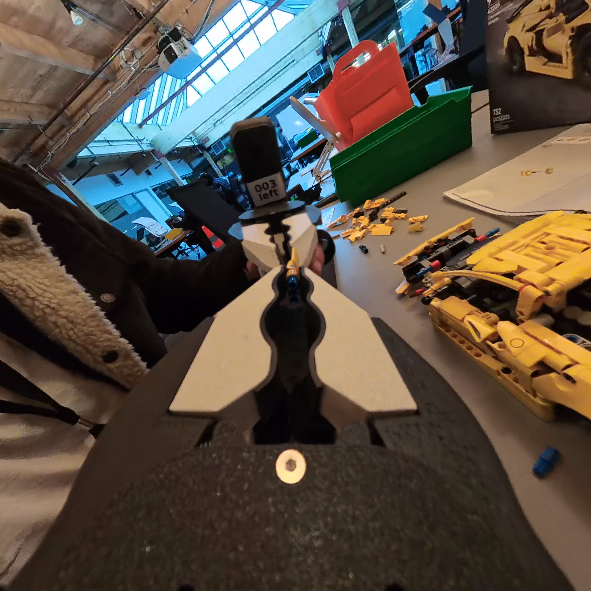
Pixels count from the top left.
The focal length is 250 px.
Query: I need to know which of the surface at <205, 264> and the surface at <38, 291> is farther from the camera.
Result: The surface at <205, 264>.
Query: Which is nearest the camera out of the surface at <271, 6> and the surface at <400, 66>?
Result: The surface at <400, 66>.
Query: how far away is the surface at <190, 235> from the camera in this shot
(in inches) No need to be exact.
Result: 129 inches.
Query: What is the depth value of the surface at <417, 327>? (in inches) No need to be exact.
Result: 10 inches.
